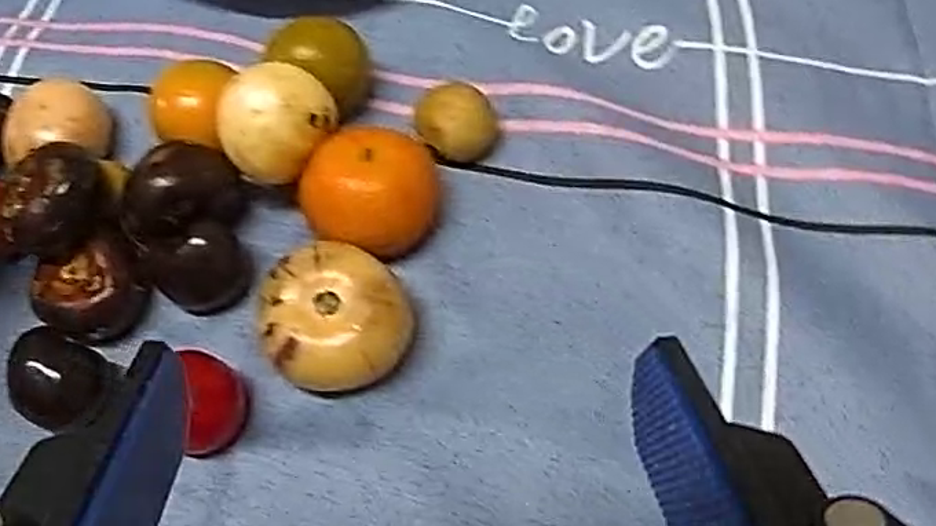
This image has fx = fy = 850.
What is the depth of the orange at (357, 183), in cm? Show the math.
Actual size ~ 4.4 cm
Edge pixels: (306, 167), (437, 210)
Size in the image = sqrt((437 - 306)**2 + (210 - 167)**2) = 138 px
Distance from the camera = focal length * actual size / size in the image = 850 * 4.4 / 138 = 27.1 cm
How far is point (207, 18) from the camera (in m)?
0.356
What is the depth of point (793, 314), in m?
0.245
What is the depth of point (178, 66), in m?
0.301
